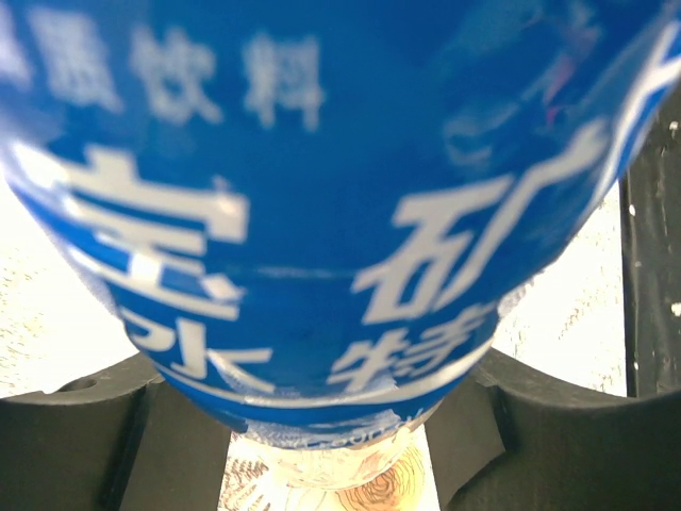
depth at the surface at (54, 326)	17.6cm.
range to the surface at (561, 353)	19.0cm.
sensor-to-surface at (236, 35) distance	3.6cm.
